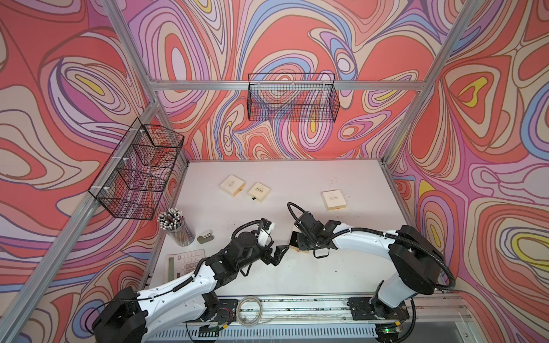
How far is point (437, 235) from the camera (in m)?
0.88
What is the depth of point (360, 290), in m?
0.81
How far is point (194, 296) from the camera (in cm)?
52.2
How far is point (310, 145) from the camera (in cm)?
119.7
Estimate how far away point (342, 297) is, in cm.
78.1
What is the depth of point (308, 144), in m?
1.19
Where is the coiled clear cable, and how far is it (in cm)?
(258, 303), 74.7 cm
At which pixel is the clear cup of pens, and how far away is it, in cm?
(173, 221), 77.6 cm
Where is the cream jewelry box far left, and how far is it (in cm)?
(233, 185), 106.5 cm
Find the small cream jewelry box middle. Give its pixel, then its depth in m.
(258, 191), 1.043 m
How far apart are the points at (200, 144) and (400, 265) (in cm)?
106.8
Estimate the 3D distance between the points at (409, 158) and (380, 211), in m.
0.31
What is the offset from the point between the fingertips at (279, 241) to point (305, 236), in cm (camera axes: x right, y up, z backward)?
10.0, 1.5, -1.3
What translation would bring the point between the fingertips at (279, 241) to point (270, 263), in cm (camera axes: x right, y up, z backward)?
-3.3, -4.9, 8.7
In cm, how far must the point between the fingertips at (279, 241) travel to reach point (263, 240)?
11.3
